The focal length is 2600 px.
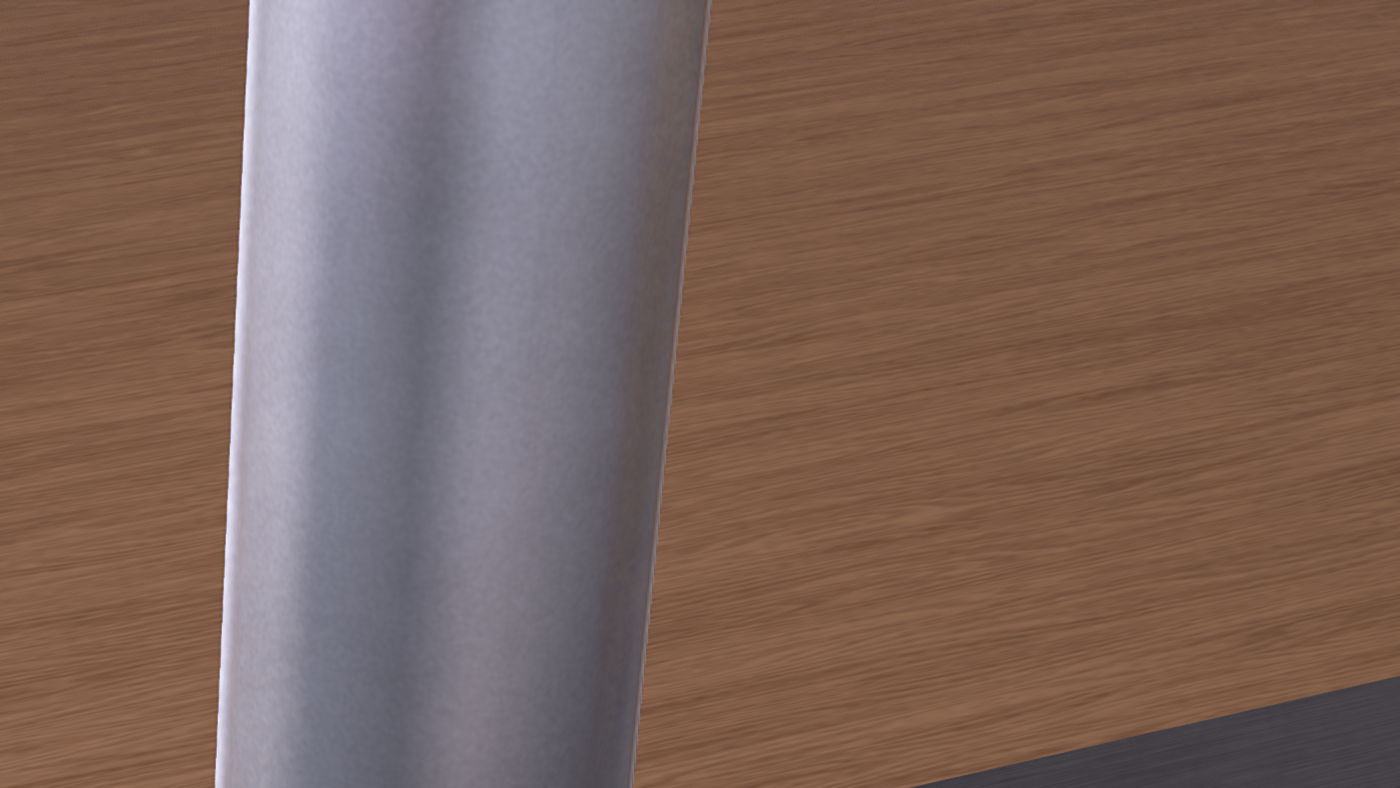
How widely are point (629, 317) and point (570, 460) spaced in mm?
16

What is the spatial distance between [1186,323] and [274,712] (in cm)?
241.1

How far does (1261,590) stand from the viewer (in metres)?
2.179

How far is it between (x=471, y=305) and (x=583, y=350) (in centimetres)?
1.3

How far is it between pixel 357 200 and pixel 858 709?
71.09 inches

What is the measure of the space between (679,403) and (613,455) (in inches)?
87.91

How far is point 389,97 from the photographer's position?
259 mm

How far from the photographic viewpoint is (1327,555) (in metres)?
2.226

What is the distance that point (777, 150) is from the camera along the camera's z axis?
3076 millimetres

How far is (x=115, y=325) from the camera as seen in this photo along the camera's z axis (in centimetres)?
270.4

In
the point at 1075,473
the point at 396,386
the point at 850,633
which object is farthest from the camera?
the point at 1075,473

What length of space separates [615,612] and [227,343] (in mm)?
2419

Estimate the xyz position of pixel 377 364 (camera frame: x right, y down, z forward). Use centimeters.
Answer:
(-3.3, -0.3, 26.7)

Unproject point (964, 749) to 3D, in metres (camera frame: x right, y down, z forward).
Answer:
(0.202, 0.272, 1.990)

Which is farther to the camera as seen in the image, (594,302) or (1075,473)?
(1075,473)

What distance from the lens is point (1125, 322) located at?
2639 millimetres

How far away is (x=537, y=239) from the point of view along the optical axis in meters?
0.263

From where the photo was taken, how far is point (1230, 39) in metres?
3.367

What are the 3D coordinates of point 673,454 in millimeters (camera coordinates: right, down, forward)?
(-25, 56, 2420)

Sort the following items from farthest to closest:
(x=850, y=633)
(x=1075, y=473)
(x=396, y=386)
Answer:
(x=1075, y=473), (x=850, y=633), (x=396, y=386)

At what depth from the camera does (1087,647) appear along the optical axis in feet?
6.924

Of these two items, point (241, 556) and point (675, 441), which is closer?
point (241, 556)
